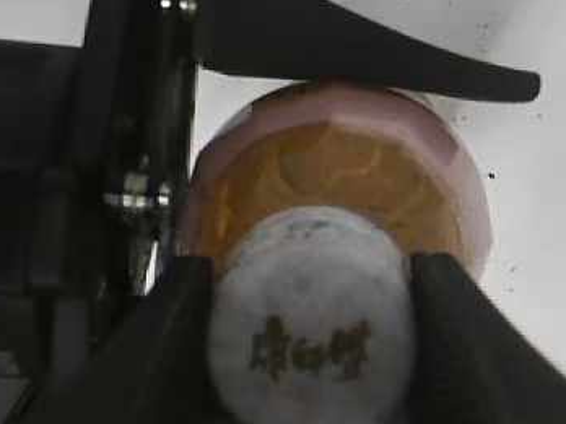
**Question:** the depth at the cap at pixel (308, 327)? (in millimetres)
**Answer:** 100 mm

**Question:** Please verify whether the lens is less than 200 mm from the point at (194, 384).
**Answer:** Yes

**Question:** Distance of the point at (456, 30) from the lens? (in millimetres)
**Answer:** 299 mm

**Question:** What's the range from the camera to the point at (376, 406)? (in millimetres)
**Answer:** 102 mm

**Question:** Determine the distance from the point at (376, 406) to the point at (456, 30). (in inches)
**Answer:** 8.8 in

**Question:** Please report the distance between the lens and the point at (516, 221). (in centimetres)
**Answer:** 31.2 cm

